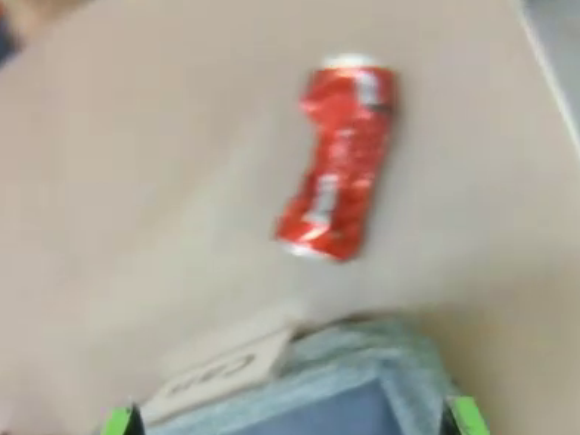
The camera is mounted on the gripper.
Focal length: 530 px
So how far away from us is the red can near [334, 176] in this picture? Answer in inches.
Estimated at 12.8 in.

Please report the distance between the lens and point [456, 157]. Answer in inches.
Approximately 13.5 in.

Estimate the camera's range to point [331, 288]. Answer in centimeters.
Point [331, 288] sits about 36.3 cm away.

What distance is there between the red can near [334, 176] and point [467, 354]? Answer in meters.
roughly 0.146 m

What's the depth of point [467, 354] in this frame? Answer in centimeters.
Depth: 33.4 cm.

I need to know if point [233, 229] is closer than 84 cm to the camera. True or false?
true

